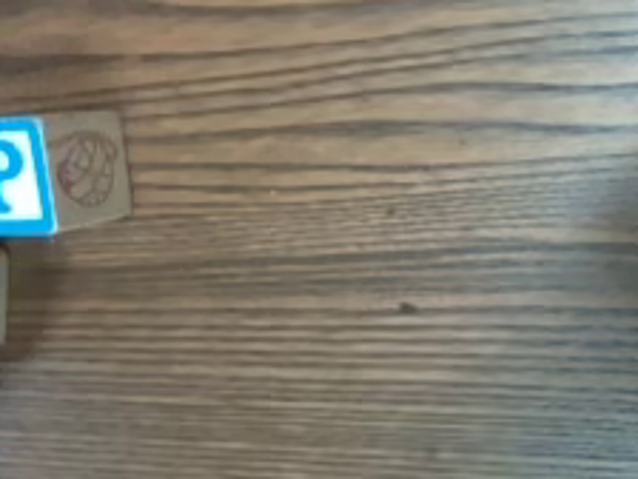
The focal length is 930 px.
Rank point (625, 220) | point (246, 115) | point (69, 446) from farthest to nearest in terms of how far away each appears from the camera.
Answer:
point (69, 446), point (246, 115), point (625, 220)

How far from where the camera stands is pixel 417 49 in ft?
0.761

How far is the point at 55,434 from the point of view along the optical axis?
31.4 cm

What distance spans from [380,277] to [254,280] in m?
0.038

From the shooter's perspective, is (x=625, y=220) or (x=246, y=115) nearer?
(x=625, y=220)

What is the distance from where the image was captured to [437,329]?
244 millimetres

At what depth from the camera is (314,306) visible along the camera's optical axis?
0.855 ft

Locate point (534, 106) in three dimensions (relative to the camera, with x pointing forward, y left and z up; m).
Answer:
(0.220, -0.052, 0.032)

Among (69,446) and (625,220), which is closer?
(625,220)

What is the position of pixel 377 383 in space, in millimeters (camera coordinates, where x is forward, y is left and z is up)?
(256, -17, -39)

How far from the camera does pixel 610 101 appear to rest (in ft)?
0.691

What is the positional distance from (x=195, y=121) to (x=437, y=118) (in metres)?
0.071

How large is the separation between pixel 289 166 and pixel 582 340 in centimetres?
9.1

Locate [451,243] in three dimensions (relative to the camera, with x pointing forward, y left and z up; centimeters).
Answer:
(23.8, -3.4, -0.1)

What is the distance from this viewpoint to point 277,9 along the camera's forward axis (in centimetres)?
24.8

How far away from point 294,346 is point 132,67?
88mm

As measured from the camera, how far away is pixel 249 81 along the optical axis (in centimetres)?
25.6

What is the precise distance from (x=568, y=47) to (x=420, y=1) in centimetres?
3.9

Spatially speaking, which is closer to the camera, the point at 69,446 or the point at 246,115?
the point at 246,115

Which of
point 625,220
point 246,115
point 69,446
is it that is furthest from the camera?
point 69,446

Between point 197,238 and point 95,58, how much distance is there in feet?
0.186

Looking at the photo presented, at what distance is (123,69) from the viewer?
0.275 m

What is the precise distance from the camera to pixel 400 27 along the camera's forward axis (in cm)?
23.3
